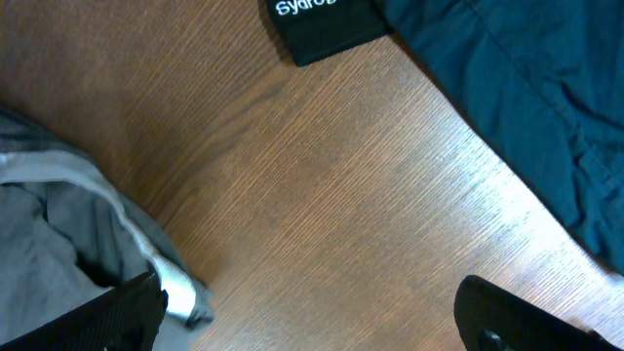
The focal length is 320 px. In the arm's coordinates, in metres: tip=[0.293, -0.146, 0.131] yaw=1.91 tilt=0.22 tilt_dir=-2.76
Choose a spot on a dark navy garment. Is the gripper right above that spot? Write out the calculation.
Dark navy garment: pixel (523, 57)
Going straight down, the gripper lands at: (312, 181)
Error right in the image ≈ 0.142 m
Error up in the image ≈ 0.088 m
Image right, in the arm's axes = (cos(yaw), sin(yaw)) = (cos(1.91), sin(1.91)) = (-0.333, 0.943)
Image up, in the arm's axes = (-sin(yaw), cos(yaw)) = (-0.943, -0.333)
Move = error right × image right + error up × image up = 0.142 × (-0.333, 0.943) + 0.088 × (-0.943, -0.333) = (-0.130, 0.105) m
Goal = tip + move = (0.293, -0.146) + (-0.130, 0.105) = (0.163, -0.041) m
Distance to move = √((-0.130)² + 0.105²) = 0.167 m
Lined up (within 0.02 m)? 0.167 ≥ 0.02, so no
